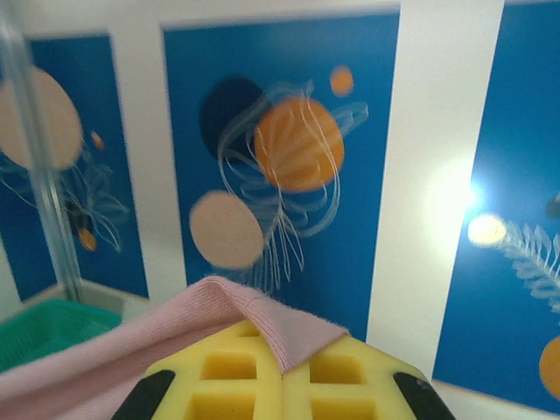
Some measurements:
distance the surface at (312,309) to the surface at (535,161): 44.6 cm.
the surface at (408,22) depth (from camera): 47.2 cm.
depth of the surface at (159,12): 61.1 cm.
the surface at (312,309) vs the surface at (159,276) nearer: The surface at (312,309).
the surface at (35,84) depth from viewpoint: 78.6 cm.
